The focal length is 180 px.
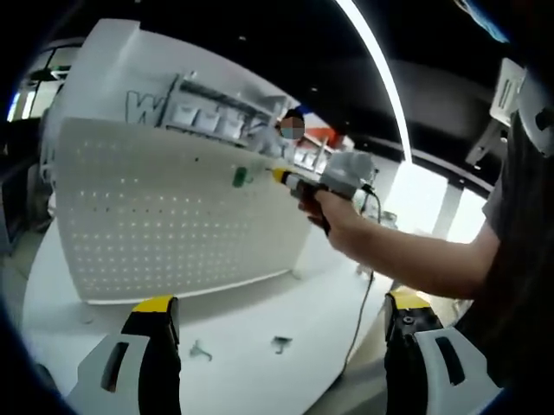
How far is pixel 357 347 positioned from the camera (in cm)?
37.1

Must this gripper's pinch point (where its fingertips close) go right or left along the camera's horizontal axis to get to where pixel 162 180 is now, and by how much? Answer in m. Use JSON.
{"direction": "left", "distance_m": 0.196}

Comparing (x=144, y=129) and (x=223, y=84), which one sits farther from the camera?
(x=223, y=84)

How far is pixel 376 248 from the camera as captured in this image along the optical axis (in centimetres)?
21.5

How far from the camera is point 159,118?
6.257 feet

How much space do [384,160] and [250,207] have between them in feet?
18.225

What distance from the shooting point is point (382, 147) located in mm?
4629

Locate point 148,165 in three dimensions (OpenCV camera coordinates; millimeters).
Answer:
(-211, -74, 236)

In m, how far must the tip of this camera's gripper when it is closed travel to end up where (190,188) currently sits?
0.260

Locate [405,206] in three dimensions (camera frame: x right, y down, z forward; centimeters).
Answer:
(346.3, -14.1, 419.6)

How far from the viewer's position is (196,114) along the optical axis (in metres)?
1.797

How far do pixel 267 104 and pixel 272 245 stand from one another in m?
2.957

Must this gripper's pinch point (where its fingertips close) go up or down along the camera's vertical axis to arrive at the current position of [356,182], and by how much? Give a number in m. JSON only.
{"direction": "up", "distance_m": 0.093}

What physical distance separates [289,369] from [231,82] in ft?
10.666

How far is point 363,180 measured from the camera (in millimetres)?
253

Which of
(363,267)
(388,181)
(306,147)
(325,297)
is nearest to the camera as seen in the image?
(325,297)

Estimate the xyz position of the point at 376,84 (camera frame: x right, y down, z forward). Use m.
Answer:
(1.493, -1.945, 2.018)

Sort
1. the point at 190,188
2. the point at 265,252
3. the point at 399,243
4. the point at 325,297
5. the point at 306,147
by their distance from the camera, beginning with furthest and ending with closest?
the point at 306,147 > the point at 325,297 > the point at 265,252 > the point at 190,188 > the point at 399,243

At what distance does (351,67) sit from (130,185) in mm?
2865

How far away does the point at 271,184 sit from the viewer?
0.441 metres

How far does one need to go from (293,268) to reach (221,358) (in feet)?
1.553

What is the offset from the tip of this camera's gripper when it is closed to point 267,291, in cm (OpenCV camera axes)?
(-3.5, 19.6, 40.2)

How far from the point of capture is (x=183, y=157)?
27.4cm

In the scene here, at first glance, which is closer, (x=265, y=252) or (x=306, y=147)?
(x=265, y=252)

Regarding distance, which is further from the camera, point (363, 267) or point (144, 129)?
point (363, 267)

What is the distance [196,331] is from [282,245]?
36.9cm

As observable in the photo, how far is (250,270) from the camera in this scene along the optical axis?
522mm
